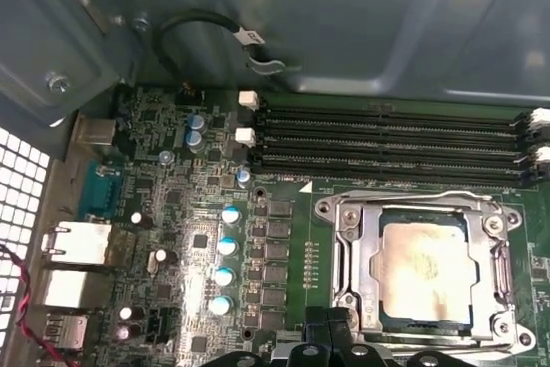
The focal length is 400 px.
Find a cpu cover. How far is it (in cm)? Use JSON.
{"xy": [361, 252], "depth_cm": 18.5}
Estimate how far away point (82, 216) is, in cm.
18.4
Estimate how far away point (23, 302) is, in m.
0.149
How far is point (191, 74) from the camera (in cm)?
20.4
